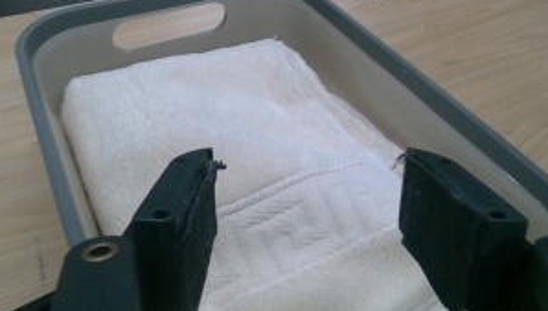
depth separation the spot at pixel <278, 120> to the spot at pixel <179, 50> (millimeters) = 57
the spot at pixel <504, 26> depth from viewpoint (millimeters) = 451
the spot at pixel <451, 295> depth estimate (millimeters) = 79
